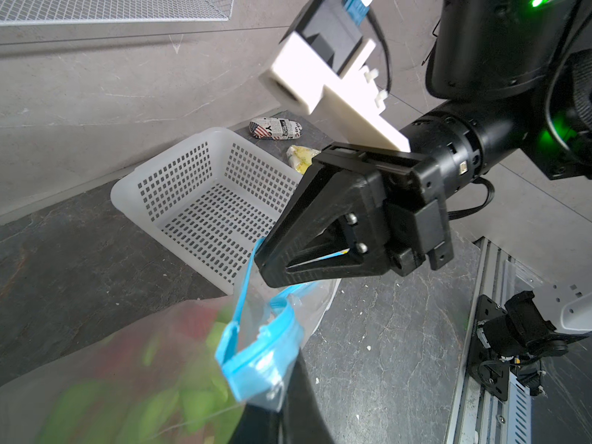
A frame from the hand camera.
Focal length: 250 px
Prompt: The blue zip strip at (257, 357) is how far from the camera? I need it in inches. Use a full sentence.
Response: From where the picture was taken, the blue zip strip at (257, 357) is about 2.7 inches away.

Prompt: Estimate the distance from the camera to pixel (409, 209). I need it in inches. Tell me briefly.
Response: The camera sees pixel (409, 209) at a depth of 5.2 inches.

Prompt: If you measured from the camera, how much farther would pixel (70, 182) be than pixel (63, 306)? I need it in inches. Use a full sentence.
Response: With pixel (63, 306) set to zero depth, pixel (70, 182) sits at 4.3 inches.

